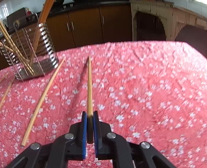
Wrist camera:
Measure how far the surface at <123, 79> and the surface at <112, 26> are from each other. Report lengths in m. approximately 1.28 m
What is the range offset of the surface at <118, 23> behind the surface at <123, 79> in m? approximately 1.03 m
does the surface at <2, 109> sit further than 0.1 m away from the lens yes
